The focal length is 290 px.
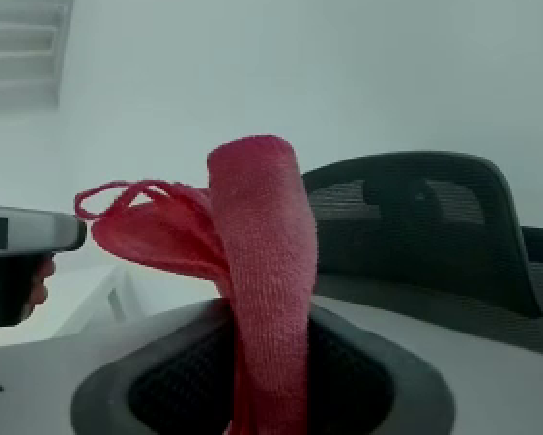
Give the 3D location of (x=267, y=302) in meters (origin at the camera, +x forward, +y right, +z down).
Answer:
(0.088, -0.001, 0.025)

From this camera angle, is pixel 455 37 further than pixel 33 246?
Yes

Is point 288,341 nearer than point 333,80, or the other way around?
point 288,341

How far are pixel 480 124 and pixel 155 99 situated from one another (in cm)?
80.2

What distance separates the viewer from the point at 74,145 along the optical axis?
130.5 cm

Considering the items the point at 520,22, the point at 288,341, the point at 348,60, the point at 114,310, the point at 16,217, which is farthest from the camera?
the point at 114,310

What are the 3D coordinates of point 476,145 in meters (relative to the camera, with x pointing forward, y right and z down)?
(0.358, 0.296, -0.091)

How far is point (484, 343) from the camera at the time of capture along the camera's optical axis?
1.022 feet

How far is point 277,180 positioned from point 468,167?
26.0 centimetres

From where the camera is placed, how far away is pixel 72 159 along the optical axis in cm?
135.6

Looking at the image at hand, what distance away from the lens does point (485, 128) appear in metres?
0.342

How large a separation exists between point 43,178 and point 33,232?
1679 millimetres

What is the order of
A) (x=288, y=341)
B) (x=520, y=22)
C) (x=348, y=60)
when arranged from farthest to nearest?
(x=348, y=60), (x=520, y=22), (x=288, y=341)

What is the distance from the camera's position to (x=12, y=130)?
1.245m

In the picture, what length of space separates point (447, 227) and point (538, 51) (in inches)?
10.90

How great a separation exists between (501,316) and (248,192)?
0.365 m

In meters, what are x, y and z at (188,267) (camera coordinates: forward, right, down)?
(0.111, -0.031, 0.020)

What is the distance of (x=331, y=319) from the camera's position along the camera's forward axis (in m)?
0.087

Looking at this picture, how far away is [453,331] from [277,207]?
1.222ft

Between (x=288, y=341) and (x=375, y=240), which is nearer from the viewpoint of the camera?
(x=288, y=341)

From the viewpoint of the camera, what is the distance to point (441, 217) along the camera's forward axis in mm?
293

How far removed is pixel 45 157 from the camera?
1.385m

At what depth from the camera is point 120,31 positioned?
796 millimetres
